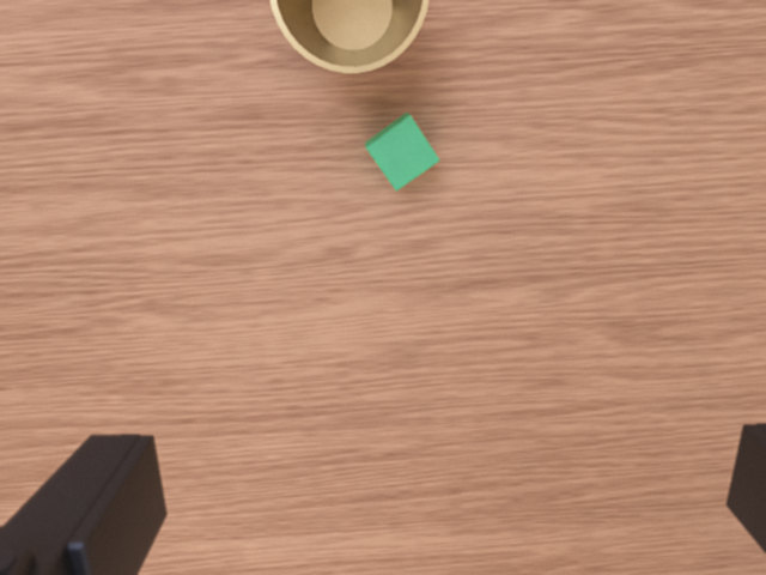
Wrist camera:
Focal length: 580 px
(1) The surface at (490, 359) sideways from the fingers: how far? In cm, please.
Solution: Right 7.4 cm.
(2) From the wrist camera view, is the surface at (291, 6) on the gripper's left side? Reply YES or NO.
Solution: YES.
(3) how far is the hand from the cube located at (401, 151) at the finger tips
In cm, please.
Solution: 28.7 cm.
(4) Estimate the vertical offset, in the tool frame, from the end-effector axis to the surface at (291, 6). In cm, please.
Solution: Up 10.8 cm.
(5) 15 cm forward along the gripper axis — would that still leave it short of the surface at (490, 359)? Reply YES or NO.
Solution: YES.
